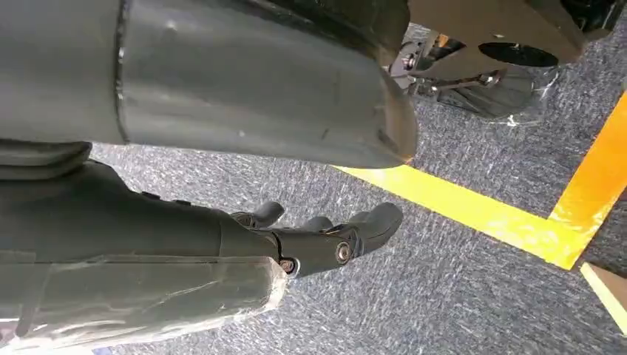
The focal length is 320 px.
[request] Checking: how far is the surface at (463, 112) from my camera right now? Reply in plain English.
[reply] Approximately 51.6 centimetres.
[request] Distance from camera to the surface at (609, 219): does it exceed 80 centimetres? Write 1 for yes and 0 for no.
[reply] 0
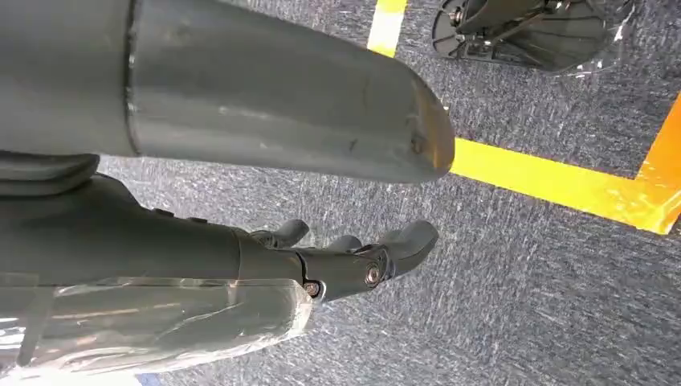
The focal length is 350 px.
[request] Checking: how far is the surface at (250, 193) from my camera right now? Reply in plain English.
[reply] Approximately 81.9 centimetres.
[request] Distance from camera to the surface at (652, 199): does it exceed 20 centimetres? Write 1 for yes and 0 for no.
[reply] 1
